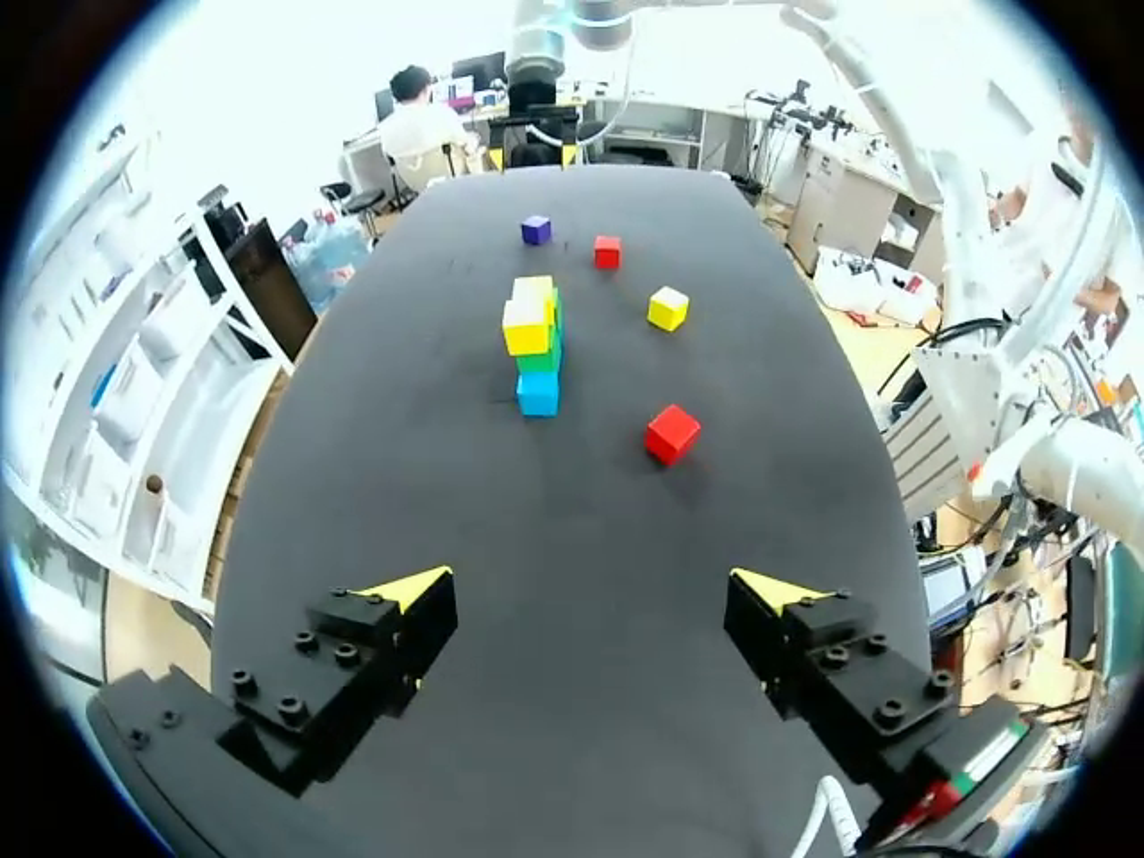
What is the true 3D distance from the blue cube seen at (538, 388) to the red cube seen at (672, 429)? A rough figure will do. Tell me briefly. Answer: roughly 4 inches
3 inches wide hole, the yellow cube seen at (522, 322) pass or not
Answer yes or no. Answer: yes
Does the red cube seen at (672, 429) fit in 4 inches of space side to side? Answer yes or no. Answer: yes
Farther one, the blue cube seen at (538, 388) or the yellow cube seen at (522, 322)? Tell me briefly. Answer: Probably the blue cube.
What's the depth to the red cube seen at (672, 429)? A rough figure will do. Tell me briefly. Answer: About 11 inches from the camera.
